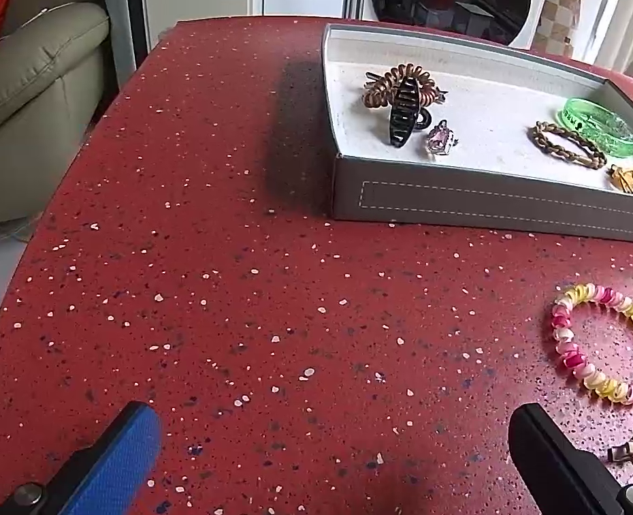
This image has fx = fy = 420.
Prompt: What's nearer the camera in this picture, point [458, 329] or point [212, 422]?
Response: point [212, 422]

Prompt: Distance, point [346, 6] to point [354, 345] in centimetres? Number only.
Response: 102.3

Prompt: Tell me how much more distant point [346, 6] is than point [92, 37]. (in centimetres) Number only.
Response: 17.4

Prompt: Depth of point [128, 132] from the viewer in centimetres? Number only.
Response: 25.8

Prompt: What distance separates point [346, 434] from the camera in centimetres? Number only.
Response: 13.4

